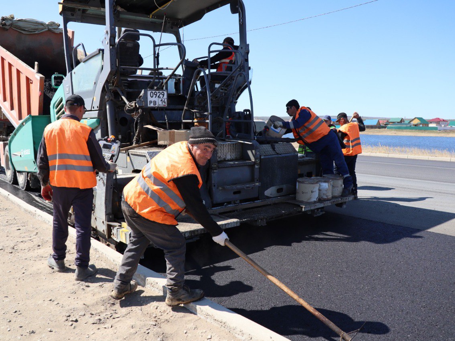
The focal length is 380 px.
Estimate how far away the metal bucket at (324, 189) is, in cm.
527.3
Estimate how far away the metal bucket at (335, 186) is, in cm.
553.9
